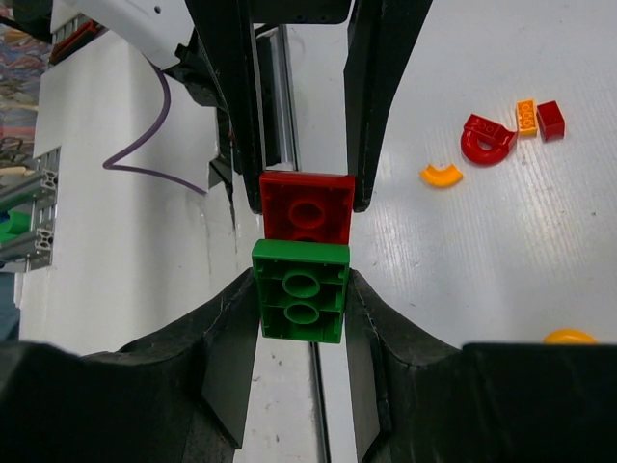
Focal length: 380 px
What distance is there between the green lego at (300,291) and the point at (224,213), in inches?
~16.0 inches

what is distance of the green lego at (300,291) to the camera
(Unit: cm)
Roughly 13.4 centimetres.

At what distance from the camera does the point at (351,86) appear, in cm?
Around 14.0 centimetres.

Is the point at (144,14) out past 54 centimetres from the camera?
no

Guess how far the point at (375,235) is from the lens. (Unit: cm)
I'd say 41.7 centimetres.

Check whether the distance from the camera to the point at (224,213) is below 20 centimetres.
no

